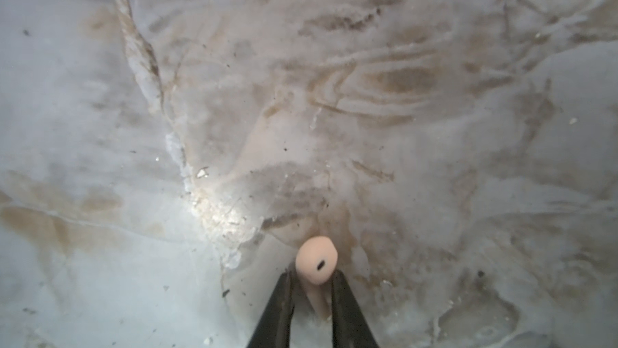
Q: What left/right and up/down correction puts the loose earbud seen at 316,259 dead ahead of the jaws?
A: Right 2 mm; up 12 mm.
